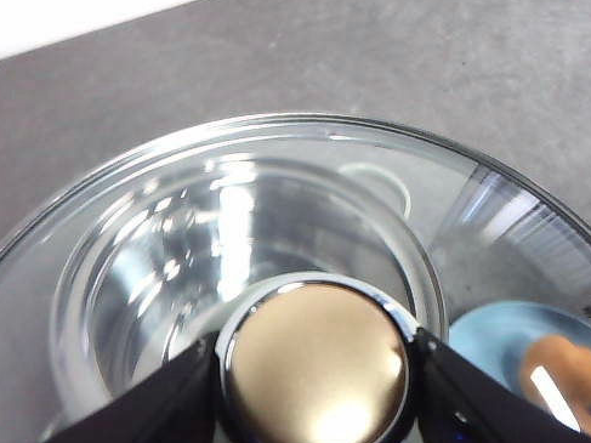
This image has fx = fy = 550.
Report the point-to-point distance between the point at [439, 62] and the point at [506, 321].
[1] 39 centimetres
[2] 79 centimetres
[1]
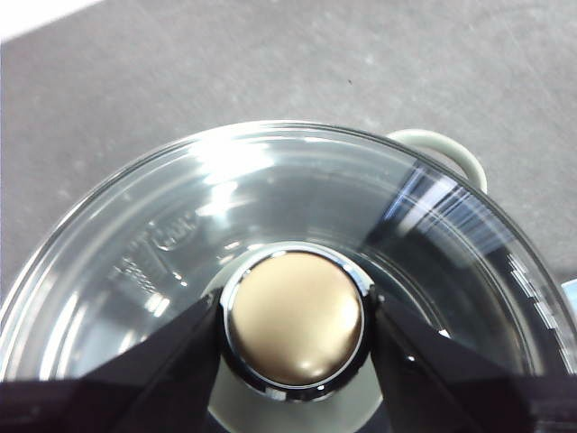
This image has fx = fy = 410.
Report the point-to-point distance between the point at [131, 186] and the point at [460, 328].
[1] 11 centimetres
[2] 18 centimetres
[2]
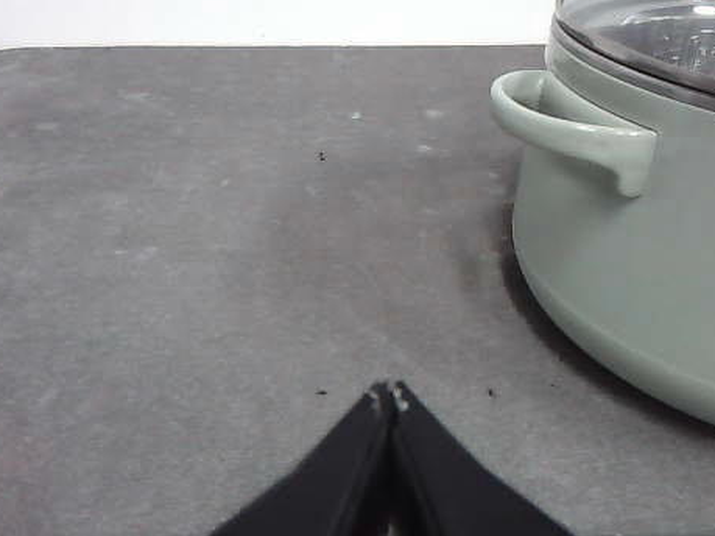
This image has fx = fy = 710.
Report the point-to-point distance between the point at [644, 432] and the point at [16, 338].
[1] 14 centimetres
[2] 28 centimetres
[2]
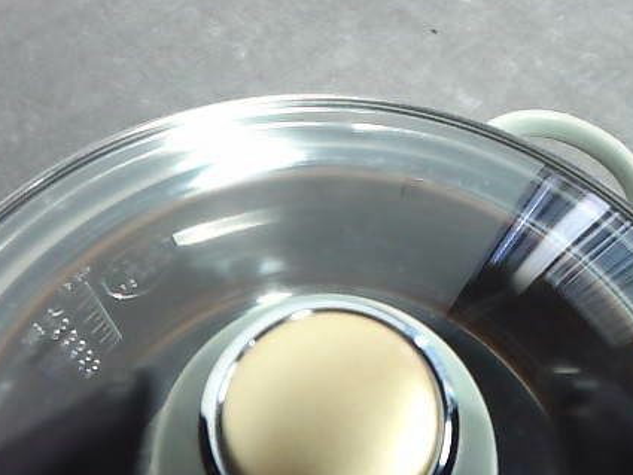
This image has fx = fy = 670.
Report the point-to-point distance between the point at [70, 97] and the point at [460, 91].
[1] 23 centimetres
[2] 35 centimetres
[1]
